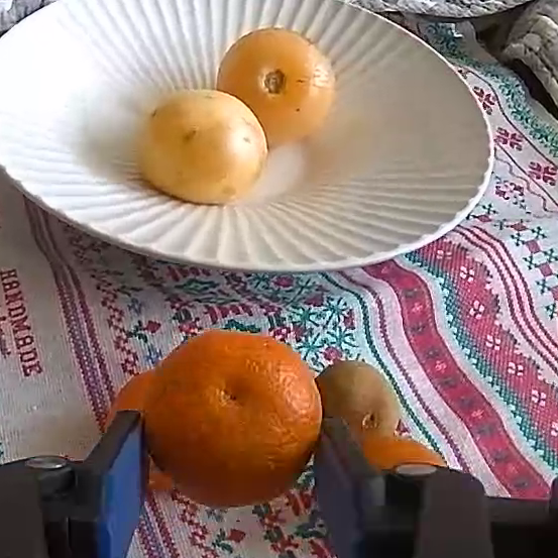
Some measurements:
Along the image's vertical axis, the orange fruit at <232, 405> is displaced from the yellow fruit at <204, 149> in this direction: down.
Sliding the white ribbed plate at <401, 158> over to the kiwi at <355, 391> would move it in the image in this vertical direction: down.
With the kiwi as the reference, the yellow fruit at <204, 149> lies to the left in the picture.
Against the yellow fruit at <204, 149>, in depth from the camera, the orange fruit at <232, 405> is closer.
For it to be horizontally centred in the picture, the white ribbed plate at <401, 158> would have to travel to the left.
the kiwi is the destination; in depth from the camera, the orange fruit at <232, 405> goes farther
In the photo, the orange fruit at <232, 405> appears, relative to the kiwi, more to the left.
